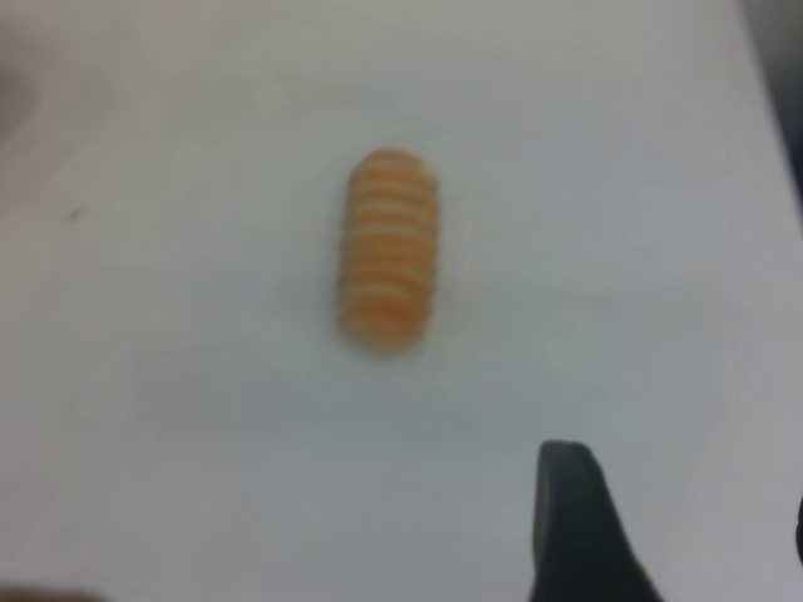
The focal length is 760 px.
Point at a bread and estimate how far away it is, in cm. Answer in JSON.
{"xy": [389, 247], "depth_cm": 46.6}
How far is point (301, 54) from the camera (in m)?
0.609
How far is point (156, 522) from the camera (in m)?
0.418
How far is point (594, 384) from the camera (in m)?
0.469
